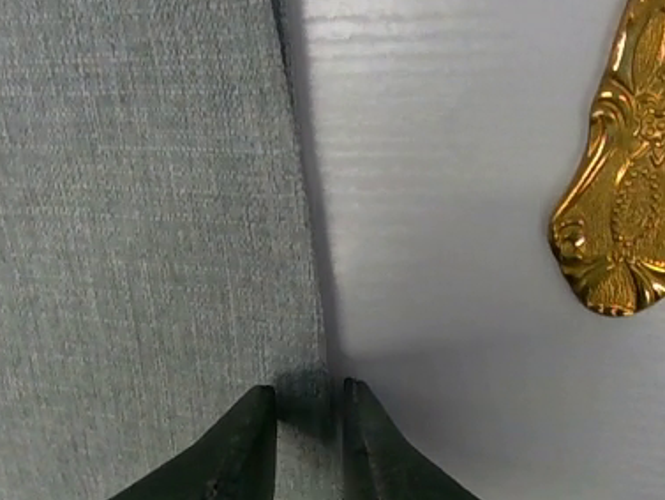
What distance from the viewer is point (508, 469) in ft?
0.457

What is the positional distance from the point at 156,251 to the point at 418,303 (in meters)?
0.056

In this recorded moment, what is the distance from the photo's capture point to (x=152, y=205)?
145 millimetres

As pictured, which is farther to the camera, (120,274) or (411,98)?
(120,274)

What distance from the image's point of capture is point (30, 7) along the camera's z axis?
5.53 inches

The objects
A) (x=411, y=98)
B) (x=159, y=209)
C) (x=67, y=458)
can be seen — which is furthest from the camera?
(x=67, y=458)

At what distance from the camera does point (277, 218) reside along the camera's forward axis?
0.451 ft

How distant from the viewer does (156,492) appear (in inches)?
3.40

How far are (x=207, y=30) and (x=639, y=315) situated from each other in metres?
0.094

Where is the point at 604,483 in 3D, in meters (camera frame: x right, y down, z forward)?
(0.054, 0.046, 0.134)

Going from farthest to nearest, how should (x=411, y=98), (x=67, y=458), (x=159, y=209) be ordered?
(x=67, y=458)
(x=159, y=209)
(x=411, y=98)

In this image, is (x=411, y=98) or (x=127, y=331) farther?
(x=127, y=331)

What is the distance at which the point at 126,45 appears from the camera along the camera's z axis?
137 millimetres

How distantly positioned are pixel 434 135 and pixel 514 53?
0.73 inches

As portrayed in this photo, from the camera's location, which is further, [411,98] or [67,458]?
[67,458]

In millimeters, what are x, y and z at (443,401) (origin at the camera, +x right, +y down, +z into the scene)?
(22, 31, 139)

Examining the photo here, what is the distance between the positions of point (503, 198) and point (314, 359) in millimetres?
50

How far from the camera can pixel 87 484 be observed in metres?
0.171

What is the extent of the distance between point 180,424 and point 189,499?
0.252ft

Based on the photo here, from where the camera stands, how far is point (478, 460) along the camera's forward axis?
140 millimetres

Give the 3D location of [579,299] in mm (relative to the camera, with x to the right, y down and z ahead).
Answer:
(44, 9, 125)

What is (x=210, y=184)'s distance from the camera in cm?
14.0
